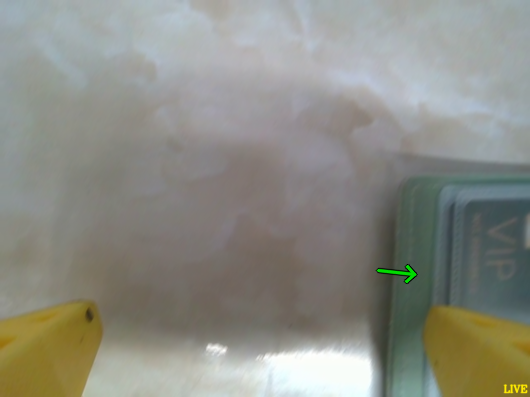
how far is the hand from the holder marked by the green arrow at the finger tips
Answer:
51 millimeters
